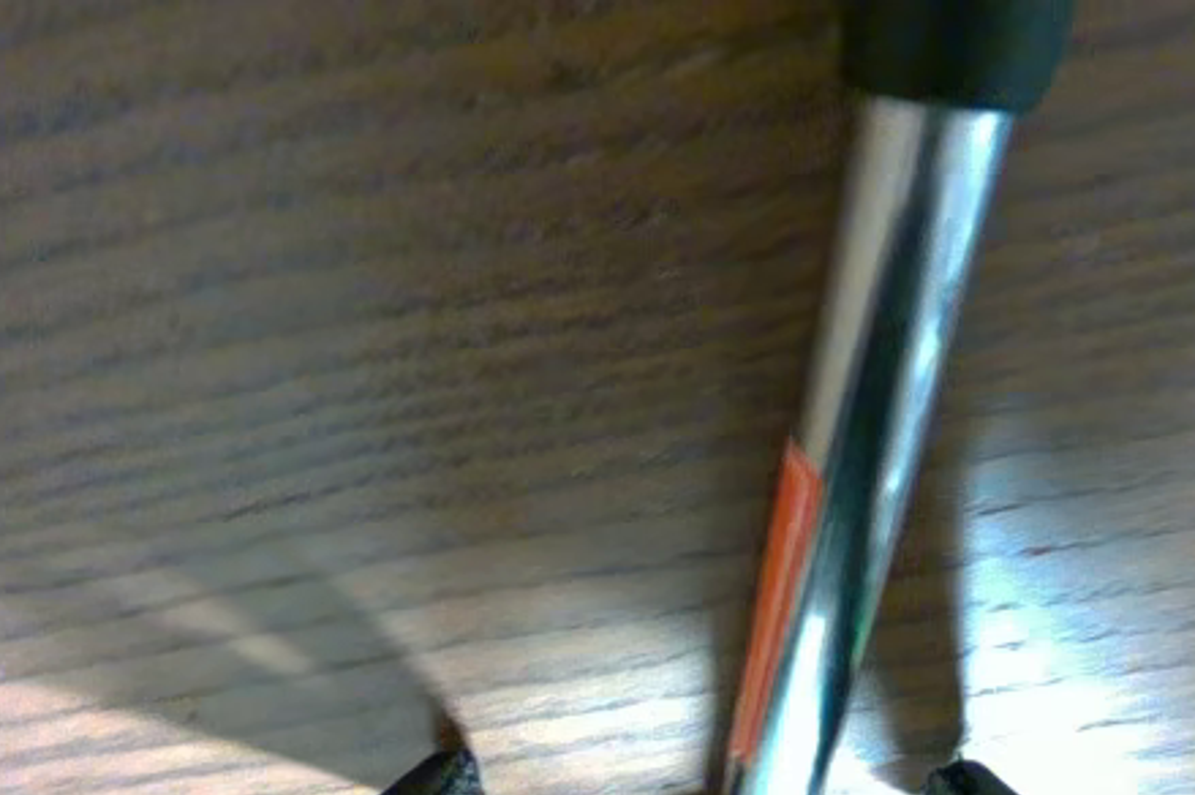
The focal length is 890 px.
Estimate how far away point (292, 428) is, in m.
0.072
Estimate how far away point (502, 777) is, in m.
0.096
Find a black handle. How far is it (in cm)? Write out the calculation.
Location: (959, 53)
Edges: (842, 57), (1060, 57)
Span in the image = 1060 − 842 = 218 px
Real span ≈ 1.3 cm
Depth = focal length × real span ÷ span in the image = 890 × 1.3 ÷ 218 = 5.3 cm
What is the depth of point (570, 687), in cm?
8.9
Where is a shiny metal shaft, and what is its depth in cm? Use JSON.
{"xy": [929, 148], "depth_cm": 5.6}
